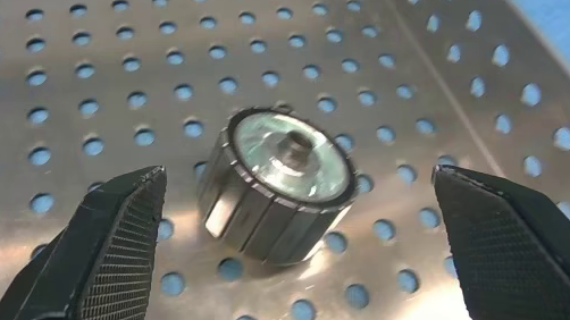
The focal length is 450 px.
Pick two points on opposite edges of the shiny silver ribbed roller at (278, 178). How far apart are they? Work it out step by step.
Physical size ≈ 4.7 cm
Edges: (237, 248), (311, 125)
Apparent size = √((311 - 237)² + (248 - 125)²) = 144 px
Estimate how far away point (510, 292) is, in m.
0.07
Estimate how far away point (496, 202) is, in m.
0.08
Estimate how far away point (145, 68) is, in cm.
18.8
